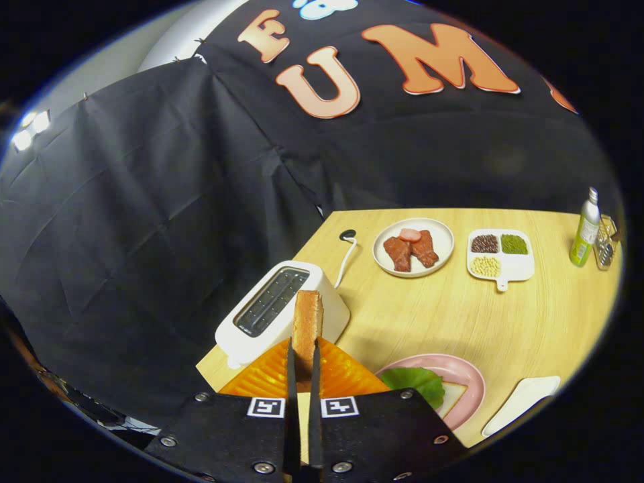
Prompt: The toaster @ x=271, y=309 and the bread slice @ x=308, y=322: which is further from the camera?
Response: The toaster

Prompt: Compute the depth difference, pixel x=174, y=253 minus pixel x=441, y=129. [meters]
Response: Approx. 0.24 meters

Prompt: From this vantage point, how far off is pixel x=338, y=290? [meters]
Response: Approx. 0.51 meters

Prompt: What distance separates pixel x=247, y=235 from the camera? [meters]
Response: Approx. 1.00 meters

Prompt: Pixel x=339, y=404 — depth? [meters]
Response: Approx. 0.06 meters

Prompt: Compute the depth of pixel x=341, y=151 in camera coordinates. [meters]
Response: Approx. 0.83 meters

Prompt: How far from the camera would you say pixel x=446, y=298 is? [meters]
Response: Approx. 0.36 meters

